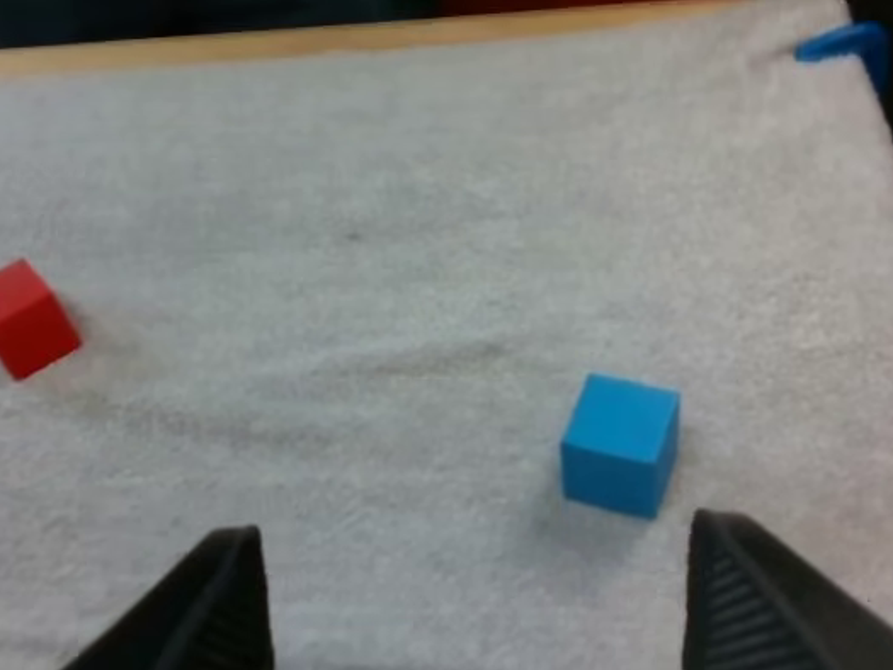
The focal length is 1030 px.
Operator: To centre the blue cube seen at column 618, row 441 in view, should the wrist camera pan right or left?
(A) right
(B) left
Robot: A
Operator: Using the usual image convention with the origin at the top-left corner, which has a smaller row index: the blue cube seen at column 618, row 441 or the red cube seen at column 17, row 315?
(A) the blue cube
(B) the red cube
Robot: B
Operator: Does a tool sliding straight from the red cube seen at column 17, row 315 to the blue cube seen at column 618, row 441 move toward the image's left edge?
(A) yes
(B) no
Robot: B
